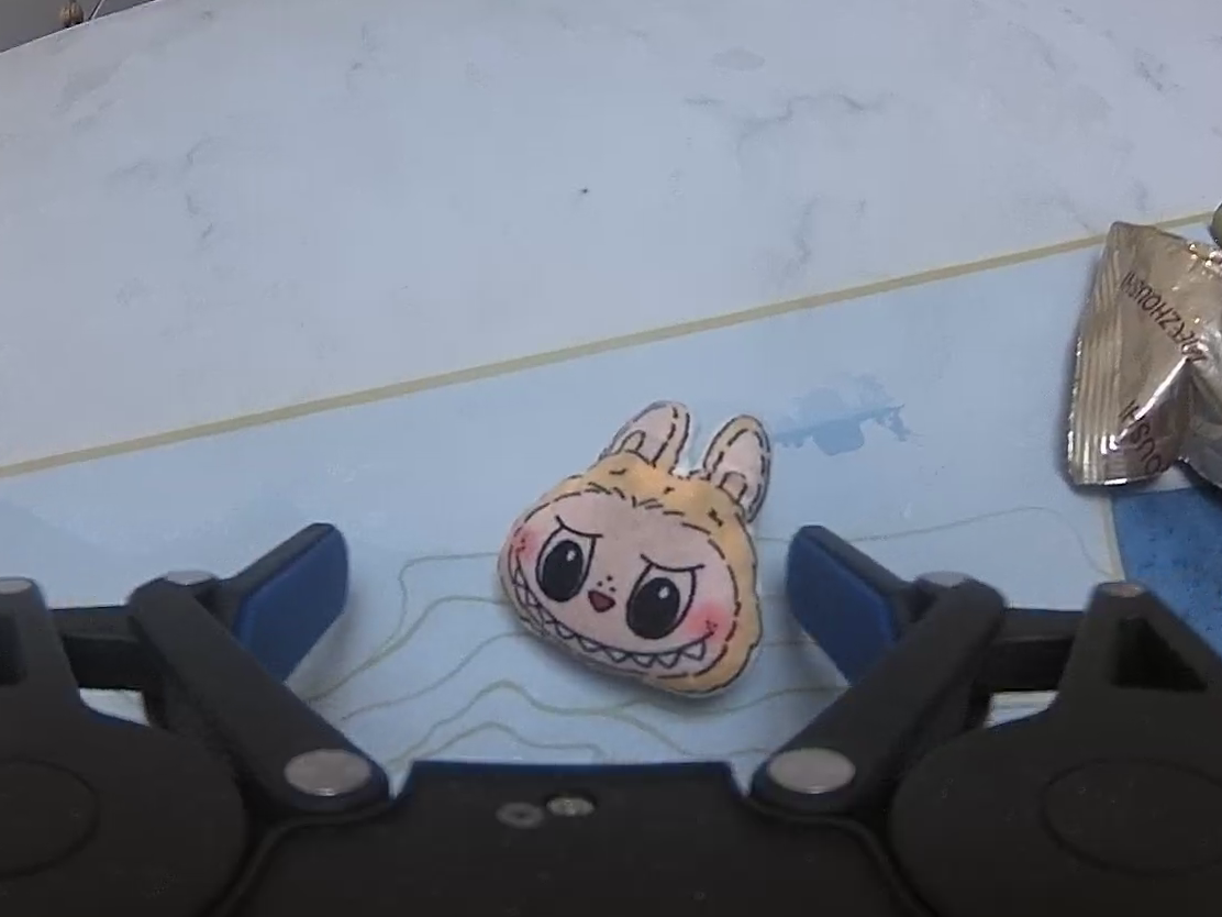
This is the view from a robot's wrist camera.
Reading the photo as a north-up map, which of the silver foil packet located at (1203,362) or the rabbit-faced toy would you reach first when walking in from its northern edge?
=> the silver foil packet
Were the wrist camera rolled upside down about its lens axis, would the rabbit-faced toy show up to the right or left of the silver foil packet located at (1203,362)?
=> right
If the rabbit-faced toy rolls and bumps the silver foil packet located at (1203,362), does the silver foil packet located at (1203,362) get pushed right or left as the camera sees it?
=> right
